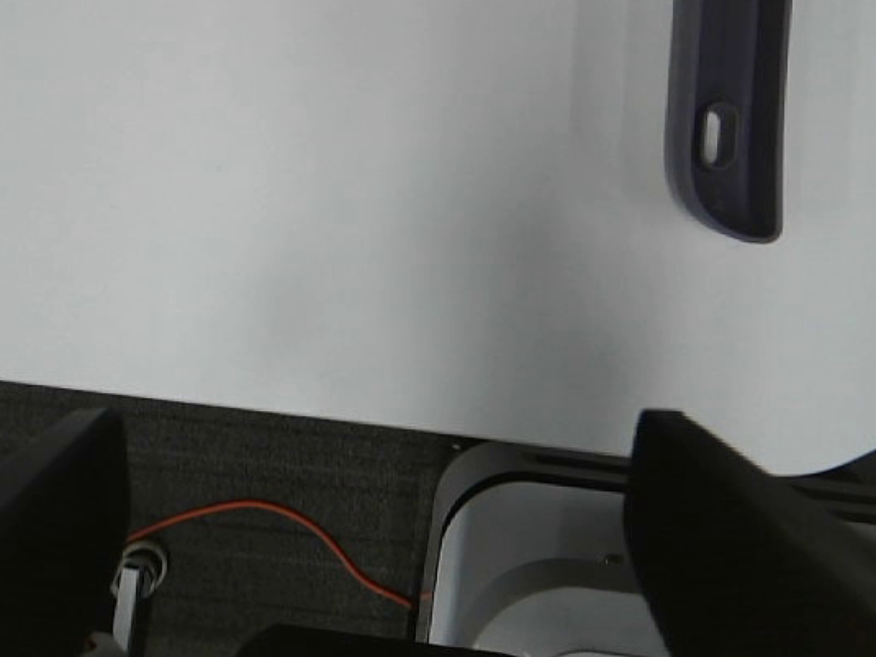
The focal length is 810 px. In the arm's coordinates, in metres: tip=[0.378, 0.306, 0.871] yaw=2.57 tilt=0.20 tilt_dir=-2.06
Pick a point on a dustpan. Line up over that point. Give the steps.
Dustpan: at (729, 61)
Going straight down, the gripper lands at: (380, 266)
Error right in the image ≈ 0.112 m
Error up in the image ≈ 0.072 m
Image right, in the arm's axes = (cos(yaw), sin(yaw)) = (cos(2.57), sin(2.57)) = (-0.841, 0.541)
Image up, in the arm's axes = (-sin(yaw), cos(yaw)) = (-0.541, -0.841)
Move = error right × image right + error up × image up = 0.112 × (-0.841, 0.541) + 0.072 × (-0.541, -0.841) = (-0.133, 0.000) m
Goal = tip + move = (0.378, 0.306) + (-0.133, 0.000) = (0.245, 0.306) m
Length of the move = √((-0.133)² + 0.000²) = 0.133 m
Lined up before moving (within 0.02 m)? 0.133 ≥ 0.02, so no
